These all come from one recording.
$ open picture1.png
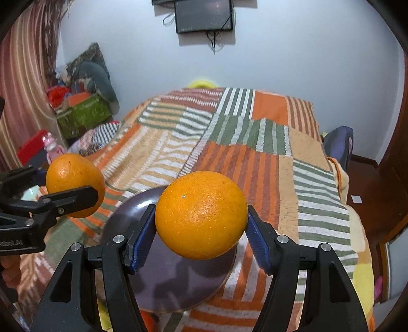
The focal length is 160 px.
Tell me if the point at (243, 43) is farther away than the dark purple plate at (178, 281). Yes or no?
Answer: yes
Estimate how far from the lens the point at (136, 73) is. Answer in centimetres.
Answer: The point at (136, 73) has a depth from the camera of 112.1 centimetres.
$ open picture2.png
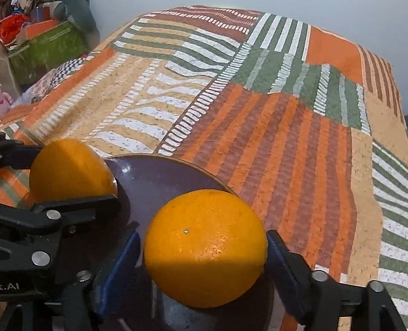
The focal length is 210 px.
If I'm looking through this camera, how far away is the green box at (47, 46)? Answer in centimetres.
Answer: The depth of the green box at (47, 46) is 88.1 centimetres.
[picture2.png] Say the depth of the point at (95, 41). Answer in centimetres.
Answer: The camera depth at the point at (95, 41) is 119.1 centimetres.
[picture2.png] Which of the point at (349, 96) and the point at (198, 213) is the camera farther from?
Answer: From the camera's viewpoint, the farther of the point at (349, 96) and the point at (198, 213) is the point at (349, 96).
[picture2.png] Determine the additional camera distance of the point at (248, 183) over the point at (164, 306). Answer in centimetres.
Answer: From the viewpoint, the point at (248, 183) is farther than the point at (164, 306) by approximately 6.2 centimetres.
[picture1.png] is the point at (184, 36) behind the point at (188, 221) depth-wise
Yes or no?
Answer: yes
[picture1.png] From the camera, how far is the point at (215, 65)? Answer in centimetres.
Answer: The range from the camera to the point at (215, 65) is 98.5 centimetres.
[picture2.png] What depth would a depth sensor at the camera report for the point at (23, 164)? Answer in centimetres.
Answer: As far as I can tell, the point at (23, 164) is 11.5 centimetres from the camera.
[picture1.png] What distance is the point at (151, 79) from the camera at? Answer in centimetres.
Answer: The point at (151, 79) appears at a camera distance of 114.7 centimetres.
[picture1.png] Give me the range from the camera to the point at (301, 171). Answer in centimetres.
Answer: The z-distance from the camera to the point at (301, 171) is 28.4 centimetres.
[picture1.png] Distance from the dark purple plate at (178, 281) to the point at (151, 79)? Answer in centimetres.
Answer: The segment joining the point at (151, 79) and the dark purple plate at (178, 281) has a length of 139.2 centimetres.
